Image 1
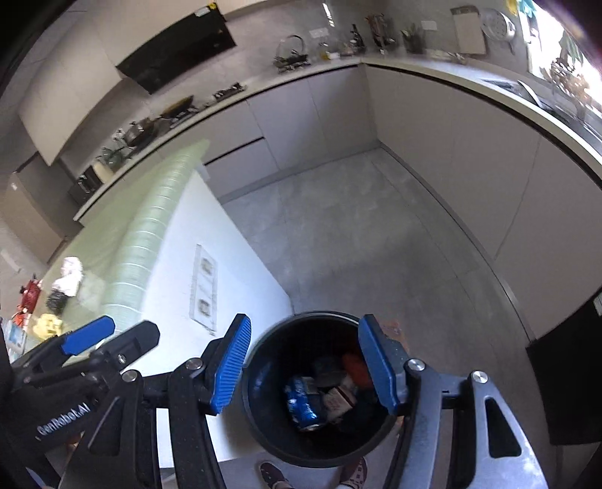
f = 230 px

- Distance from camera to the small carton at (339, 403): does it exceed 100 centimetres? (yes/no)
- no
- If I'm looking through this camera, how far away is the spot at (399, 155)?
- The z-distance from the camera to the spot at (399, 155) is 143.3 centimetres.
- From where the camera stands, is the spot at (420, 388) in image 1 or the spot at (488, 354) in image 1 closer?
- The nearer to the camera, of the spot at (420, 388) in image 1 and the spot at (488, 354) in image 1, is the spot at (420, 388) in image 1.
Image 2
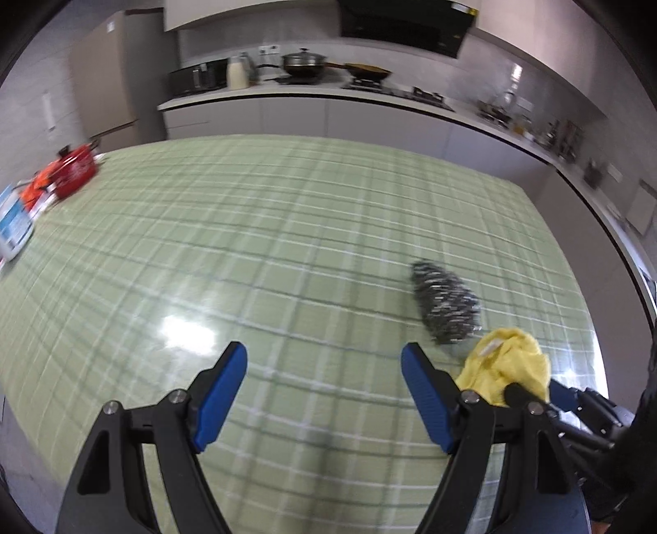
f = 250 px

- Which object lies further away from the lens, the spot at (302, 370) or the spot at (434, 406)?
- In terms of distance to the camera, between the spot at (302, 370) and the spot at (434, 406) the larger belongs to the spot at (302, 370).
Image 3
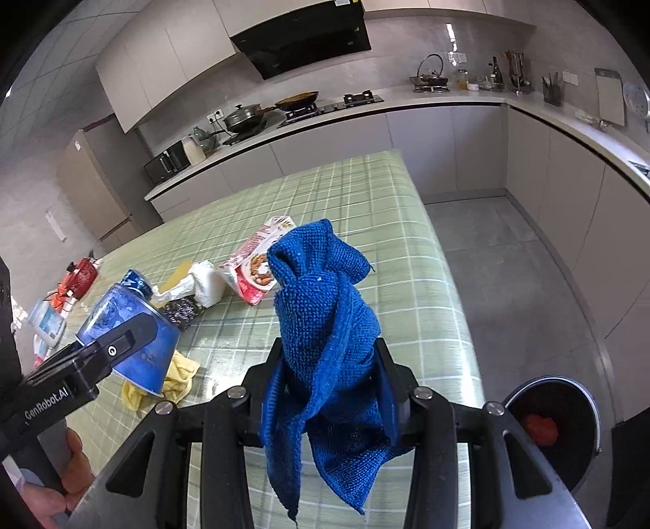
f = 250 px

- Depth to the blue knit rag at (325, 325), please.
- The scene depth at the blue knit rag at (325, 325) is 9.4 centimetres.
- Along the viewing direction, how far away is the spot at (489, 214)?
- The camera is separated from the spot at (489, 214) by 147.4 centimetres.
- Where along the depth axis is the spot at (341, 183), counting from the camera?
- The camera is separated from the spot at (341, 183) by 42.9 centimetres.
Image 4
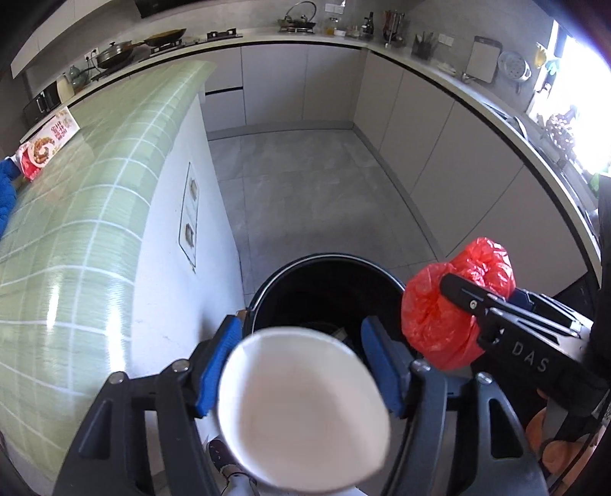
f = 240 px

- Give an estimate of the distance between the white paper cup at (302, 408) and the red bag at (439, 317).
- From the white paper cup at (302, 408) to the red bag at (439, 317) it is 11.1 centimetres.
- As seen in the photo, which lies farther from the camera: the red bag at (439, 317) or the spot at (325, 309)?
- When the red bag at (439, 317) and the spot at (325, 309) are compared by camera distance, the farther is the spot at (325, 309).
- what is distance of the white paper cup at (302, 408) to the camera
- Along the camera's viewing axis, the white paper cup at (302, 408) is 8.7 centimetres out.
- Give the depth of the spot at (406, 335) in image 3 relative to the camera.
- The spot at (406, 335) in image 3 has a depth from the camera of 20.3 centimetres.
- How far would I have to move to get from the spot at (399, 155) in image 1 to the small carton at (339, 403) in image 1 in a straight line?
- Between the spot at (399, 155) in image 1 and the small carton at (339, 403) in image 1, the distance is 158.8 centimetres.
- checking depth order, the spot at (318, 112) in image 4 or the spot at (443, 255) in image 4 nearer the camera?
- Of the spot at (443, 255) in image 4 and the spot at (318, 112) in image 4, the one nearer the lens is the spot at (443, 255) in image 4.
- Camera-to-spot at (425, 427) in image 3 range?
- The spot at (425, 427) in image 3 has a depth from the camera of 6.0 centimetres.
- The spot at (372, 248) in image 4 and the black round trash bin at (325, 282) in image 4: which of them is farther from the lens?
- Between the spot at (372, 248) in image 4 and the black round trash bin at (325, 282) in image 4, the more distant from the lens is the spot at (372, 248) in image 4.
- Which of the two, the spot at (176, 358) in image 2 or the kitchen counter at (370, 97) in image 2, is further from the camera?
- Of the pair the spot at (176, 358) in image 2 and the kitchen counter at (370, 97) in image 2, the one farther out is the kitchen counter at (370, 97) in image 2.
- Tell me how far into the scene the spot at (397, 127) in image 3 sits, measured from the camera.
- From where the picture was taken, the spot at (397, 127) in image 3 is about 131.6 centimetres away.
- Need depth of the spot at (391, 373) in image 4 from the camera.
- From where the picture was taken, the spot at (391, 373) in image 4 is about 7.5 centimetres away.
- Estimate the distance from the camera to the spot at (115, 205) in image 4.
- The estimated depth of the spot at (115, 205) in image 4 from the camera is 12.2 centimetres.
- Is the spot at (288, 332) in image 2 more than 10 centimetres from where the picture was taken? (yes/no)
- yes
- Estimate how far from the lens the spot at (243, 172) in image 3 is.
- The distance between the lens and the spot at (243, 172) in image 3 is 162.0 centimetres.
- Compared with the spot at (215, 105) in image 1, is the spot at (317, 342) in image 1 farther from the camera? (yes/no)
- no
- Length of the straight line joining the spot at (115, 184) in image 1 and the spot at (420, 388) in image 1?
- Measured point to point, the spot at (115, 184) in image 1 and the spot at (420, 388) in image 1 are 227.1 centimetres apart.
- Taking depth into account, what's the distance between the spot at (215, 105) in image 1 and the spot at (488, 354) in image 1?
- Measured in 3D, the distance from the spot at (215, 105) in image 1 to the spot at (488, 354) in image 1 is 212.5 centimetres.
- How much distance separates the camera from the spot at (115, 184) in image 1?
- From the lens, the spot at (115, 184) in image 1 is about 143.8 centimetres away.
